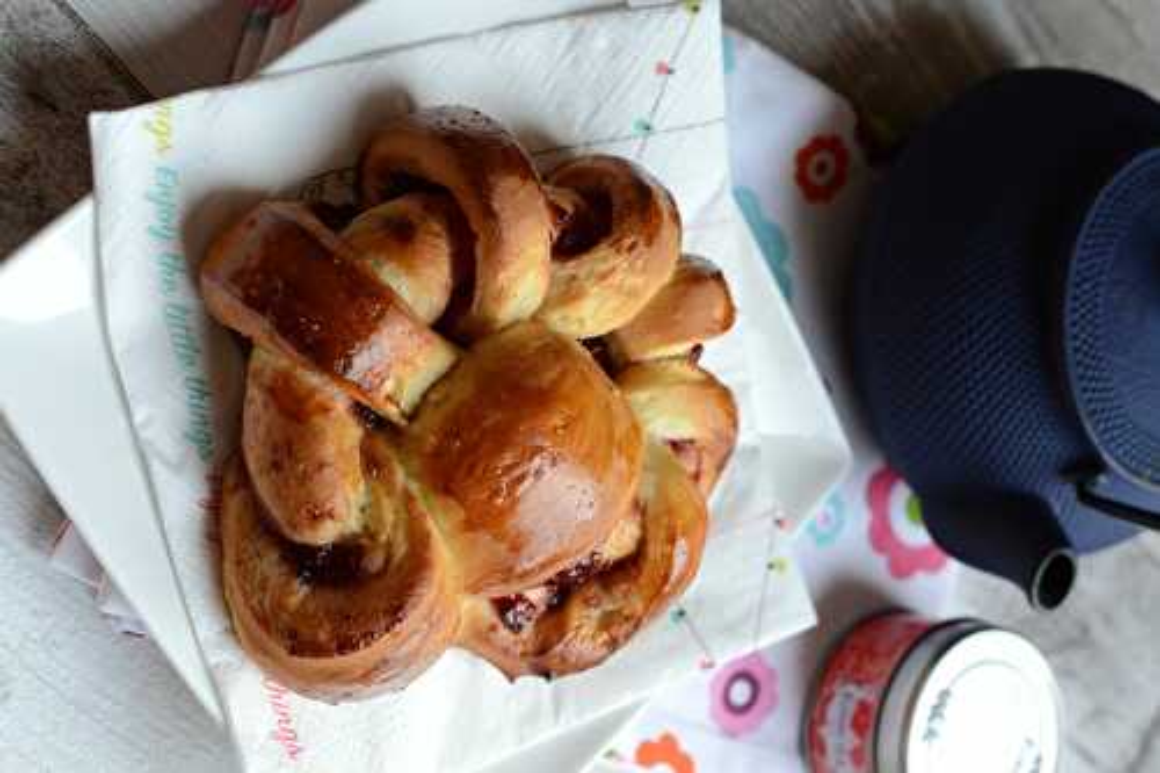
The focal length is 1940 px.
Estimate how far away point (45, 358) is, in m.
0.604
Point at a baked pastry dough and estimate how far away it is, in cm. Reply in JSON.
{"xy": [465, 414], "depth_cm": 58.8}
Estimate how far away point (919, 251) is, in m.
0.716
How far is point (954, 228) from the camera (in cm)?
70.8
